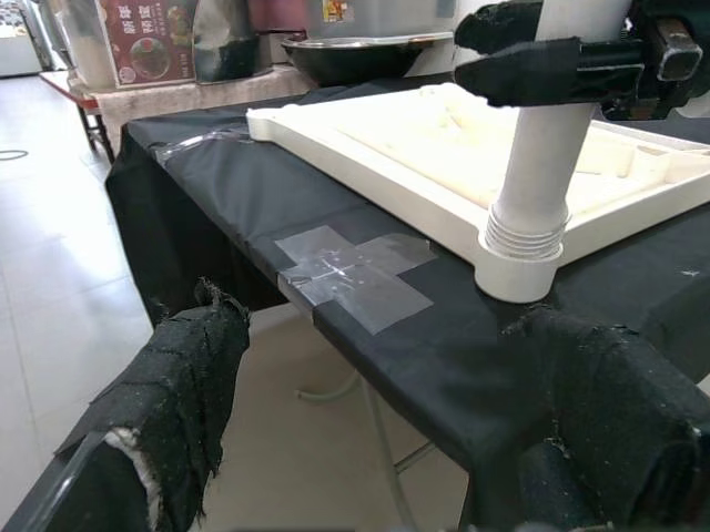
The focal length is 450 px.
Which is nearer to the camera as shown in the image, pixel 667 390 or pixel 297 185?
pixel 667 390

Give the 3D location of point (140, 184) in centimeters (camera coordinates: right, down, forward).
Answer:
(-42.5, -15.8, 86.3)

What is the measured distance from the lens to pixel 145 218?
912 millimetres

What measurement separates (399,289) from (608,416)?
0.900 feet

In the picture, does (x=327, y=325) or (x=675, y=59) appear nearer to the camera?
(x=675, y=59)

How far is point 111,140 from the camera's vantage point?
110.1cm

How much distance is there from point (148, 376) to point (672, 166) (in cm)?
57.8

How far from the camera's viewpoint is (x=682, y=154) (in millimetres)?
497

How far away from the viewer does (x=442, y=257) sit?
387 millimetres

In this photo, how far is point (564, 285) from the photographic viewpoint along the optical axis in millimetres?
346

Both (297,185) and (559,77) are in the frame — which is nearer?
(559,77)

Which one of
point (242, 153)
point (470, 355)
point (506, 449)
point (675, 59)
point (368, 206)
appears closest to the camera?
point (675, 59)

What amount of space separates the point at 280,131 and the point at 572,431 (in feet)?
2.072

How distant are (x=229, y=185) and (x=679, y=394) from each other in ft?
1.748

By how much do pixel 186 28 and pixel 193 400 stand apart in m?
1.292

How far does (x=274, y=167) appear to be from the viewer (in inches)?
23.18

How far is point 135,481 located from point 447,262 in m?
0.339

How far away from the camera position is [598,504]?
0.076 metres

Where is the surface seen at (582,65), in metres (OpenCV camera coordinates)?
(0.099, -0.090, 0.200)

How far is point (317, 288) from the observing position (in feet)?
1.161

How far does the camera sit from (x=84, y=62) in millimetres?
1126

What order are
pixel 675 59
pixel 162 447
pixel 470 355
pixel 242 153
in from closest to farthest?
pixel 162 447
pixel 675 59
pixel 470 355
pixel 242 153

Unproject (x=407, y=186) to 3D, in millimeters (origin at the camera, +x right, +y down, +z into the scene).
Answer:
(45, -76, 434)
